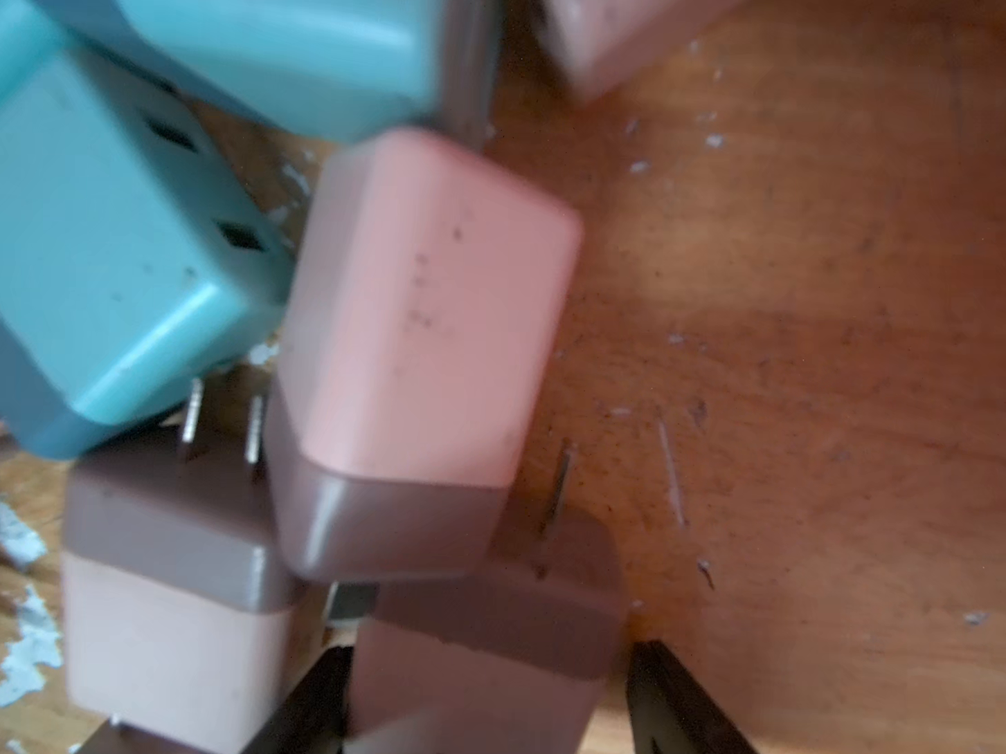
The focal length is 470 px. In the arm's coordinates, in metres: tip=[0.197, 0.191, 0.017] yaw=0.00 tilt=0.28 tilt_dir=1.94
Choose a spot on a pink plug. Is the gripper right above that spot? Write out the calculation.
Pink plug: at (476, 691)
Going straight down, the gripper lands at: (496, 670)
Offset right in the picture ≈ -0.002 m
Offset up in the picture ≈ 0.012 m (measured parallel to the ground, though from here the point appears below the landing spot)
Picture right, in the arm's axes = (cos(yaw), sin(yaw)) = (cos(0.00), sin(0.00)) = (1.000, 0.000)
Picture up, in the arm's axes = (-sin(yaw), cos(yaw)) = (0.000, 1.000)
Move = offset right · picture right + offset up · picture up = -0.002 · (1.000, 0.000) + 0.012 · (0.000, 1.000) = (-0.002, 0.012) m
Target = tip + move = (0.197, 0.191) + (-0.002, 0.012) = (0.195, 0.203) m
Distance to move = √((-0.002)² + 0.012²) = 0.012 m
Lined up (within 0.02 m)? 0.012 < 0.02, so yes
